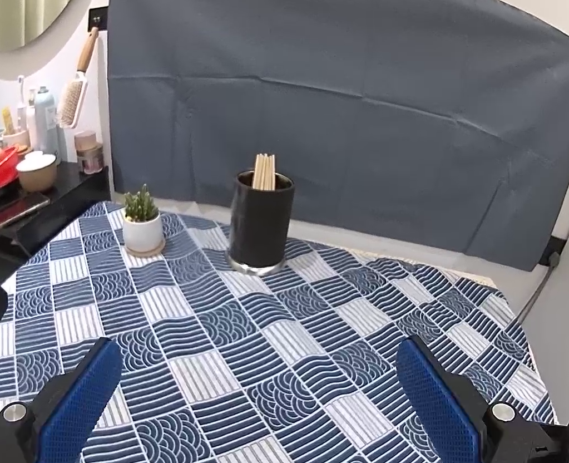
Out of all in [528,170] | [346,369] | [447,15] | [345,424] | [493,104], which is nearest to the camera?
[345,424]

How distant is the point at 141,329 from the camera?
459 millimetres

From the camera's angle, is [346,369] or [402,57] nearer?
[346,369]

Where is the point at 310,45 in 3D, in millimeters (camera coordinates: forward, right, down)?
(613, 58, -371)

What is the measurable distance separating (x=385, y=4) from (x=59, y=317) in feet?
2.67

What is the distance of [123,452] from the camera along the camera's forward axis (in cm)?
29.1

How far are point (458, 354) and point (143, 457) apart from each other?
1.650 ft

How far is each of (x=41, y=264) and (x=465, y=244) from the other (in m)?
0.95

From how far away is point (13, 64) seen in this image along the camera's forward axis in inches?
25.94

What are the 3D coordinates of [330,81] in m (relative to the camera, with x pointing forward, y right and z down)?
(0.643, 0.097, -0.303)

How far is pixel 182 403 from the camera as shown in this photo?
0.37 meters

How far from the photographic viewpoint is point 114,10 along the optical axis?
0.60 meters

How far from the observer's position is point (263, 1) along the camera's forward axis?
1.893 feet

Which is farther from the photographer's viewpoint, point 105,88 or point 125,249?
point 105,88

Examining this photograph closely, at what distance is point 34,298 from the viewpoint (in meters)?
0.46

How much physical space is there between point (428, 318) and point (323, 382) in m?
0.26

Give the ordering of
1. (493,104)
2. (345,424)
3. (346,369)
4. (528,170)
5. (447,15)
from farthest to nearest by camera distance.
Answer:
(528,170) → (493,104) → (447,15) → (346,369) → (345,424)

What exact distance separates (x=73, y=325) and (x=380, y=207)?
2.168 ft

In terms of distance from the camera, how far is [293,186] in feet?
1.93

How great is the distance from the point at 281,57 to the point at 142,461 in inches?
28.07

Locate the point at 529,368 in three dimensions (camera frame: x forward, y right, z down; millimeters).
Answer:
(472, 460, 243)

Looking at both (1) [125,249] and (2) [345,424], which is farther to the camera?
(1) [125,249]

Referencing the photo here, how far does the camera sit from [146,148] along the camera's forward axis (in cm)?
76.5
